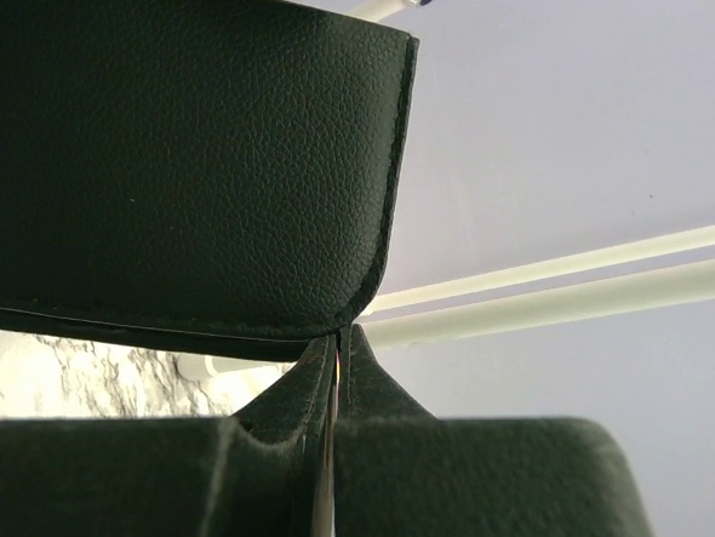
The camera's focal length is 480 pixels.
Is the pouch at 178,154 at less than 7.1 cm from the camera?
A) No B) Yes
A

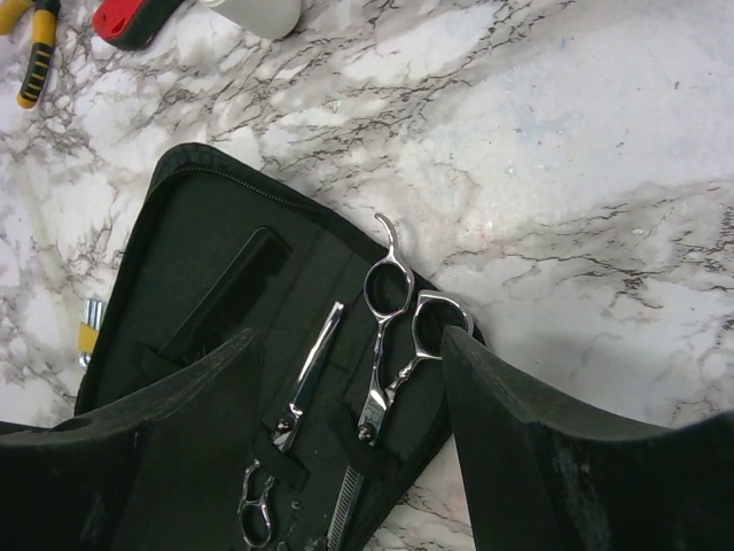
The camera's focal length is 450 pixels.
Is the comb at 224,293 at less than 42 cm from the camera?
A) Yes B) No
A

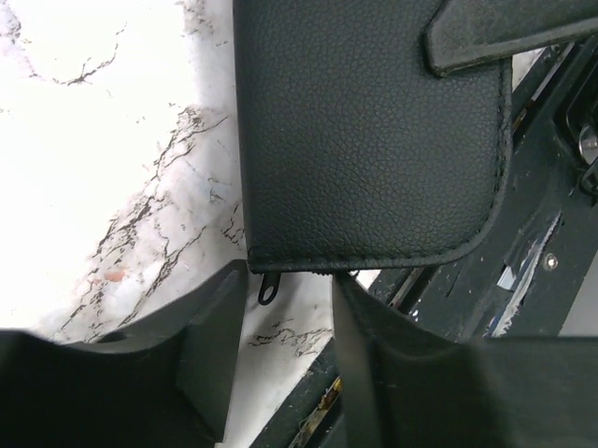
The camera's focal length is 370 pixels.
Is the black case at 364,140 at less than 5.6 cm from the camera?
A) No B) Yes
A

